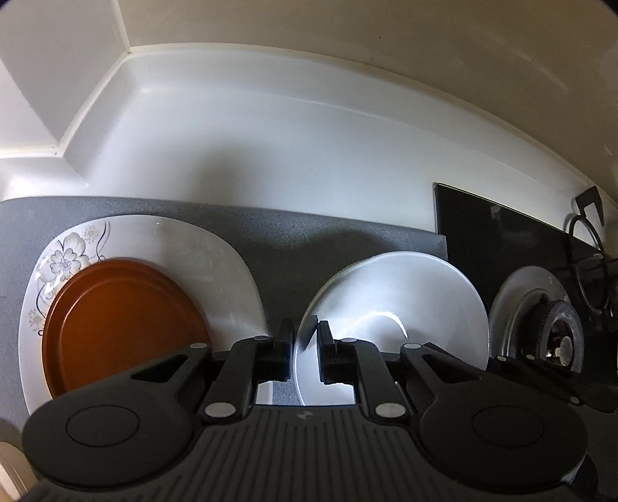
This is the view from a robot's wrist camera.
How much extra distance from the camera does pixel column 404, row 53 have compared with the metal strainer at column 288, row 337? This photo doesn't show any metal strainer.
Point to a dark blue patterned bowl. This image doesn't seem to have a dark blue patterned bowl in it.
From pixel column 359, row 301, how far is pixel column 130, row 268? Approx. 16.0 cm.
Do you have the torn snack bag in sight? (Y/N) N.
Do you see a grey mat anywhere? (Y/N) Y.
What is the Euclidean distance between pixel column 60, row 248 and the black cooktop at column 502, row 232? Approx. 43.3 cm.
